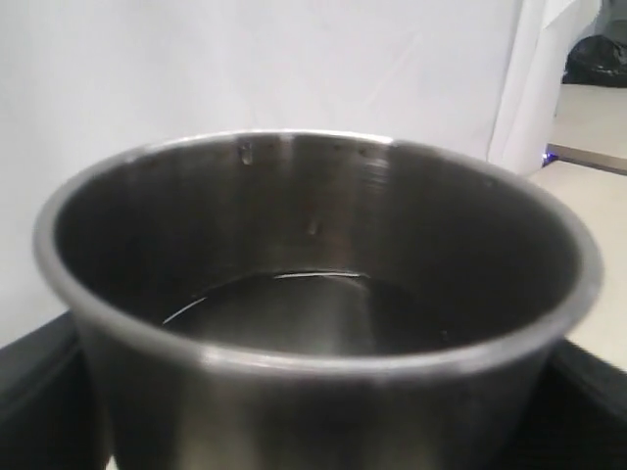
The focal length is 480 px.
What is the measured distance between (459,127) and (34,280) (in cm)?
50.8

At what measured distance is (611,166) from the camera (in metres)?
0.791

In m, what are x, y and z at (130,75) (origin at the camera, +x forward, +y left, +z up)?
(0.349, 0.130, 0.099)

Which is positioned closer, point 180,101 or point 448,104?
point 180,101

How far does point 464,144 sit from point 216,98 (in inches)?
14.76

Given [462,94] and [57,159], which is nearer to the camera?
[57,159]

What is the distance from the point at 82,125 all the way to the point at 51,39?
0.058 m

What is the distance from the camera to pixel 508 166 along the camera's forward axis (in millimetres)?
706

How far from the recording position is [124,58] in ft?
1.125

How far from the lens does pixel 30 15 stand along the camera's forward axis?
0.301 meters

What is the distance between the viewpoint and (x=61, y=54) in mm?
317

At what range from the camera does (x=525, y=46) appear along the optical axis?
0.607 m

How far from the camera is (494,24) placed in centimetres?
58.3

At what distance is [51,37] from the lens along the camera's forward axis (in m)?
0.310

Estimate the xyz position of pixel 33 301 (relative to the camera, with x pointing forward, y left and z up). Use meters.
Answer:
(0.355, 0.202, -0.064)

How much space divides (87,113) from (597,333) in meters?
0.460

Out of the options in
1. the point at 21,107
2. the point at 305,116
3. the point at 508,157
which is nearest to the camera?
the point at 21,107

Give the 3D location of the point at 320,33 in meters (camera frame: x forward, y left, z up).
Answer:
(0.444, -0.008, 0.164)

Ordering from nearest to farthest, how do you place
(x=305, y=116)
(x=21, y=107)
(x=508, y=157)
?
(x=21, y=107) → (x=305, y=116) → (x=508, y=157)

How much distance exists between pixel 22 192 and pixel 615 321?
0.504 m

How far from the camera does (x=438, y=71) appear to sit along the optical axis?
56.5cm

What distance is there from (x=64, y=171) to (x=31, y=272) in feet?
0.251

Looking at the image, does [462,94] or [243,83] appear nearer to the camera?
[243,83]
